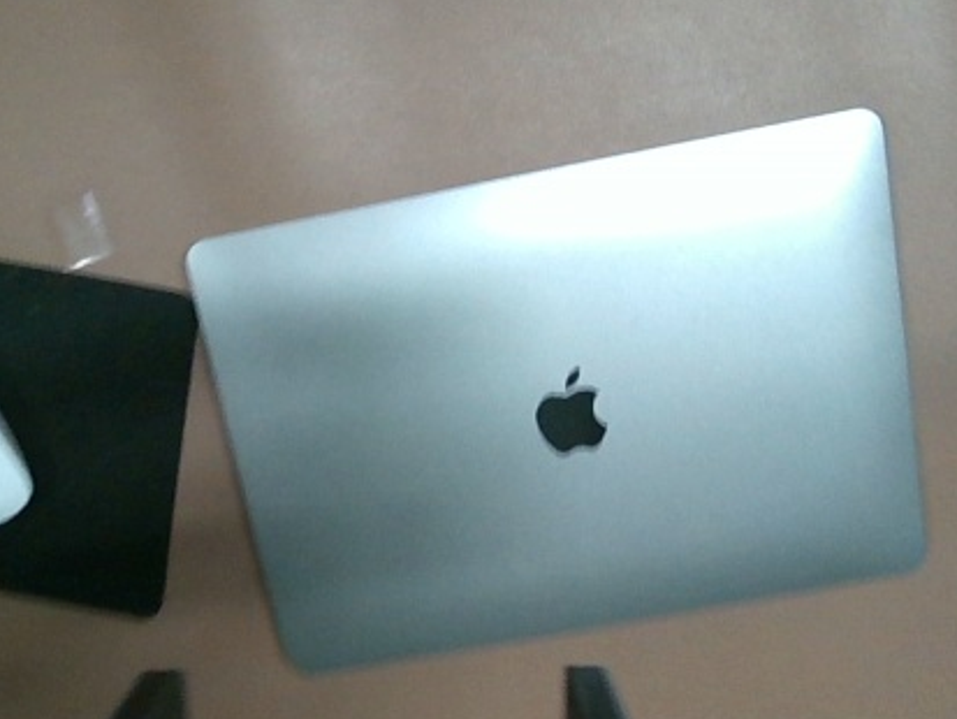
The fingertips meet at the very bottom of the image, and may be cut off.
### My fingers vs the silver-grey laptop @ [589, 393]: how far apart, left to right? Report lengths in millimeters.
Right: 80 mm.

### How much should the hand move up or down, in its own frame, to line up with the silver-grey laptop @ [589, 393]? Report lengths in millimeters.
Up: 30 mm.

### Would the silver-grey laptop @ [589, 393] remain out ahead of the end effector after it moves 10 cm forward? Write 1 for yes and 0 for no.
1

